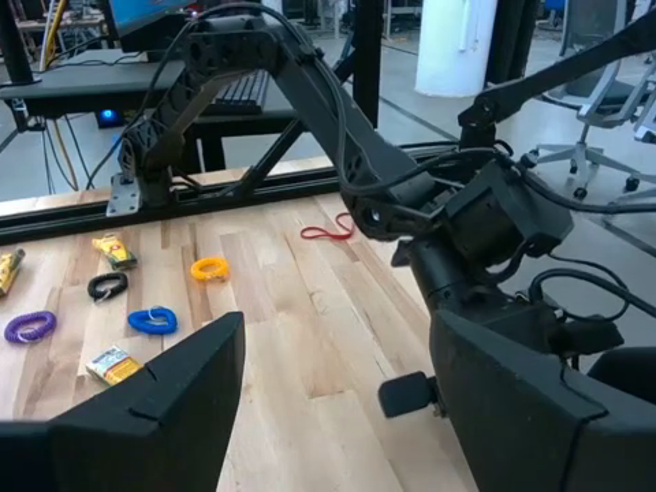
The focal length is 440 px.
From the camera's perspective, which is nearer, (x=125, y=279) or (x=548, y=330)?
(x=548, y=330)

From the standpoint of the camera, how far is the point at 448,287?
35.5cm

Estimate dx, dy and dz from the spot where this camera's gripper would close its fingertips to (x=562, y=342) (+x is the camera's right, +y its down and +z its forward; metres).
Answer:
(0.170, 0.051, 0.227)

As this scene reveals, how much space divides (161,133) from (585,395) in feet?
2.077

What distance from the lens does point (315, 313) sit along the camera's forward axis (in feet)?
1.680

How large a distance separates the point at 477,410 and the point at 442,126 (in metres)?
3.974

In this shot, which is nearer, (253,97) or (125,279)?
(125,279)

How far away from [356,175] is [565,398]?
13.21 inches

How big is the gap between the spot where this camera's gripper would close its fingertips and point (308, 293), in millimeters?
439

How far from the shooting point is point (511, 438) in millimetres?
76

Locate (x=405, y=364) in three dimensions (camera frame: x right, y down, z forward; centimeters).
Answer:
(7.6, 11.8, 44.6)

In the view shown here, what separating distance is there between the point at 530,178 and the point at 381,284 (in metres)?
0.261

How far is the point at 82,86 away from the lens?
96.1cm

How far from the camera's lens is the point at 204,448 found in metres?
0.074

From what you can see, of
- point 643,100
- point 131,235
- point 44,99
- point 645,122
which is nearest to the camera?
point 131,235

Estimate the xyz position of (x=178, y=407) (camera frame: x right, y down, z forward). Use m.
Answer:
(-0.021, 0.023, 0.061)

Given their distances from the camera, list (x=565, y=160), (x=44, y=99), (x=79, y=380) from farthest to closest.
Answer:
(x=565, y=160) > (x=44, y=99) > (x=79, y=380)

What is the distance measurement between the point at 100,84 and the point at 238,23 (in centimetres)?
71.6

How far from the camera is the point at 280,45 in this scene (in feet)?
1.335

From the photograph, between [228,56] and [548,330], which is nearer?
[548,330]

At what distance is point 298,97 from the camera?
412mm

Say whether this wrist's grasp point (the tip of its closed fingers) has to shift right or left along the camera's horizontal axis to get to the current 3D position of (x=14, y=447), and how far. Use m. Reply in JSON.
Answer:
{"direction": "left", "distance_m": 0.028}

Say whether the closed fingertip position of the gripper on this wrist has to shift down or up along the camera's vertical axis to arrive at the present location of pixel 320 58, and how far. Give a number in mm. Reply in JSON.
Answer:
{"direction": "up", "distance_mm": 194}

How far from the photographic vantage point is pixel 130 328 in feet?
1.604

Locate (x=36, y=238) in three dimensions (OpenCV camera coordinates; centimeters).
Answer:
(-45.7, -1.2, 66.1)

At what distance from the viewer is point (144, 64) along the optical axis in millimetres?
1140

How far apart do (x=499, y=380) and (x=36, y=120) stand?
4.337 ft
